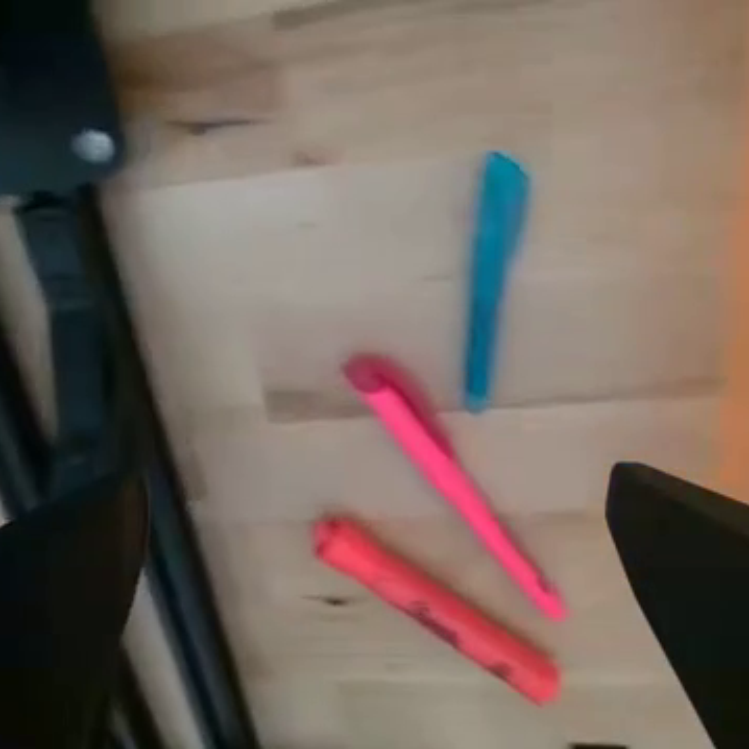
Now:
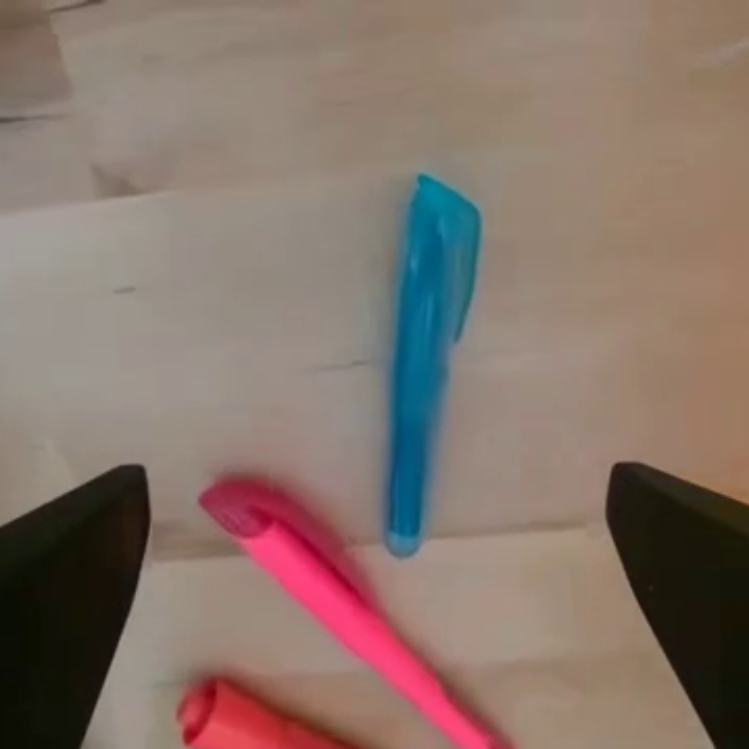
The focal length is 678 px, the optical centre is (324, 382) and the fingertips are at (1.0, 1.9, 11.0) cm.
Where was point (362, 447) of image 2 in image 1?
[450, 336]
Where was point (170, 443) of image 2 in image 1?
[322, 330]
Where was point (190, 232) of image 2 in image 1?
[349, 190]
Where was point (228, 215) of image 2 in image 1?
[373, 179]
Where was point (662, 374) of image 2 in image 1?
[655, 284]
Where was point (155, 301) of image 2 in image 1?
[322, 234]
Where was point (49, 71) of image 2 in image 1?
[272, 93]
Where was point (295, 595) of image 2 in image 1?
[401, 442]
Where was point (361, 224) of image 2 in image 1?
[454, 185]
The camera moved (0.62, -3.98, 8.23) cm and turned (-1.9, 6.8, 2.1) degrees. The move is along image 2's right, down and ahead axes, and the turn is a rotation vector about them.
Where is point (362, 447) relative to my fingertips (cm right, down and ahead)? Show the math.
Same point in image 1: (450, 336)
Lens distortion: small
Without the rotation = (450, 336) rotated by (1.9, -6.8, -2.1) degrees = (366, 311)
Disparity in y = 311 - 447 = -136 px
Pixels from centre = 311 - 382 = -71 px
Depth = (focal length · move down - pixels from centre · move ahead) / disparity = (678 · (-3.98) - (-71) · 8.23) / (-136) = (-2698.44 - (-584.33)) / (-136) = -2114.11 / (-136) = 15.5 cm
Right of the camera = (x - centre x) · depth / focal length = (362 - 324) · 15.5 / 678 = 0.9 cm
Down from the camera = (y - centre y) · depth / focal length = (447 - 382) · 15.5 / 678 = 1.5 cm
Offset = (right, down, depth) - fingertips = (0.9, 1.5, 15.5) - (1.0, 1.9, 11.0) = (-0.1, -0.4, 4.5) cm
Between the fingers? no
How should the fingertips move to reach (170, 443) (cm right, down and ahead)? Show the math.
Same point in image 1: (322, 330)
Lens distortion: small
Without the rotation = (322, 330) rotated by (1.9, -6.8, -2.1) degrees = (239, 308)
Disparity in y = 308 - 443 = -135 px
Pixels from centre = 308 - 382 = -74 px
Depth = (focal length · move down - pixels from centre · move ahead) / disparity = (678 · (-3.98) - (-74) · 8.23) / (-135) = (-2698.44 - (-609.02)) / (-135) = -2089.42 / (-135) = 15.5 cm
Right of the camera = (x - centre x) · depth / focal length = (170 - 324) · 15.5 / 678 = -3.5 cm
Down from the camera = (y - centre y) · depth / focal length = (443 - 382) · 15.5 / 678 = 1.4 cm
Offset = (right, down, depth) - fingertips = (-3.5, 1.4, 15.5) - (1.0, 1.9, 11.0) = (-4.5, -0.5, 4.5) cm
Between the fingers? no
